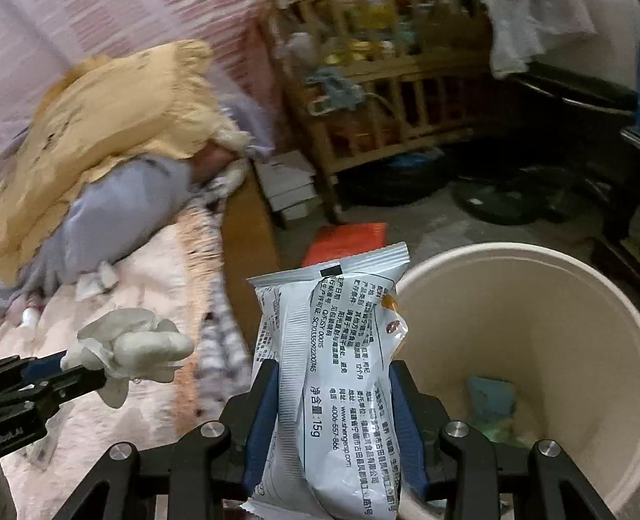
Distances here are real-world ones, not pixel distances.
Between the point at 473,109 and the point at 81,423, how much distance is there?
136.3 cm

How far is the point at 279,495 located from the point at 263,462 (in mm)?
22

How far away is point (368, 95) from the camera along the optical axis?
35.66 inches

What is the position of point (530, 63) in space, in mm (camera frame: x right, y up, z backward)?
(628, 622, -670)

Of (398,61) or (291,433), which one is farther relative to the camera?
(398,61)

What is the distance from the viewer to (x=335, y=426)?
0.097 metres

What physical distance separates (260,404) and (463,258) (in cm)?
24.8

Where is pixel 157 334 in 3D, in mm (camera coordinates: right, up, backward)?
(-87, -38, -150)

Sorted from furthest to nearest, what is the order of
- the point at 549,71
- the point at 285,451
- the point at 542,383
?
the point at 549,71 → the point at 542,383 → the point at 285,451

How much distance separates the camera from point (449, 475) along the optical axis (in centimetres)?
5.5

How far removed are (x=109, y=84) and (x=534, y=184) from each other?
1330 millimetres

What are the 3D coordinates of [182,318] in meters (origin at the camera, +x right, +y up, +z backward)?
(-0.146, -0.060, -0.309)

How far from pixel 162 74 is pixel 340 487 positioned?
632mm

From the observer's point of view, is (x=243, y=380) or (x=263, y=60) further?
(x=263, y=60)

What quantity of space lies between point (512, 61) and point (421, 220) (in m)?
0.629

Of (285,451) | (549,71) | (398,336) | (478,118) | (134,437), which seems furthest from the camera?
(478,118)

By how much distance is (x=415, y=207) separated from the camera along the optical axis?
112.9 cm

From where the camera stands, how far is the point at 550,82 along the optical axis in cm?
62.7

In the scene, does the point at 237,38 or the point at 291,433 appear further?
the point at 237,38

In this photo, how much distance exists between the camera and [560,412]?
27.6cm

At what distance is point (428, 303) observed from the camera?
0.283m

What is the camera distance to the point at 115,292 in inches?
16.83

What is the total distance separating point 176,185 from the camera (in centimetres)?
45.0
